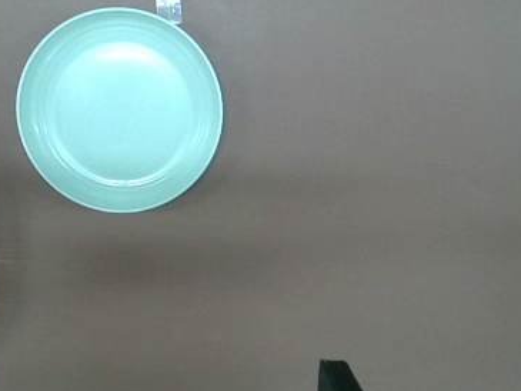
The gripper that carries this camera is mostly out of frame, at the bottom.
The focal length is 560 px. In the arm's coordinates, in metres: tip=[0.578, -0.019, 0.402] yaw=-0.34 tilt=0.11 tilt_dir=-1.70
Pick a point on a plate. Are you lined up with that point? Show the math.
Plate: at (119, 99)
Going straight down, the gripper lands at: (171, 146)
Gap right in the picture ≈ -0.051 m
Gap up in the picture ≈ 0.048 m
Picture right, in the arm's axes = (cos(yaw), sin(yaw)) = (cos(-0.34), sin(-0.34)) = (0.943, -0.333)
Picture up, in the arm's axes = (-sin(yaw), cos(yaw)) = (0.333, 0.943)
Move = gap right * picture right + gap up * picture up = -0.051 * (0.943, -0.333) + 0.048 * (0.333, 0.943) = (-0.032, 0.062) m
New position = tip + move = (0.578, -0.019) + (-0.032, 0.062) = (0.546, 0.043) m
Length of the move = sqrt((-0.032)^2 + 0.062^2) = 0.070 m
Lined up (within 0.02 m)? 0.070 >= 0.02, so no
